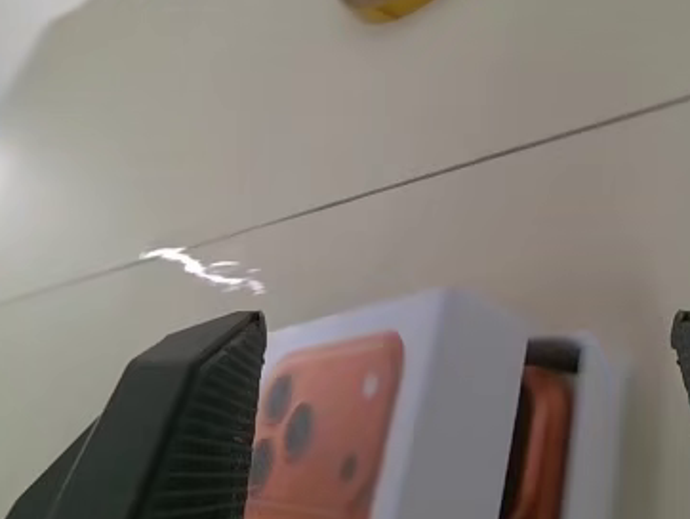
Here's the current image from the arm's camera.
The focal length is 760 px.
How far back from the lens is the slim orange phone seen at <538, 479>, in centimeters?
16.5cm.

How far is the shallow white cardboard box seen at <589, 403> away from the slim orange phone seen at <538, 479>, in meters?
0.022m.

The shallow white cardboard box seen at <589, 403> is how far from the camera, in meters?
0.171m.

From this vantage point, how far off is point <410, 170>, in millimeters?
295mm.

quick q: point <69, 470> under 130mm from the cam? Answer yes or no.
Yes.

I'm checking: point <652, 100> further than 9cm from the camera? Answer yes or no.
Yes.

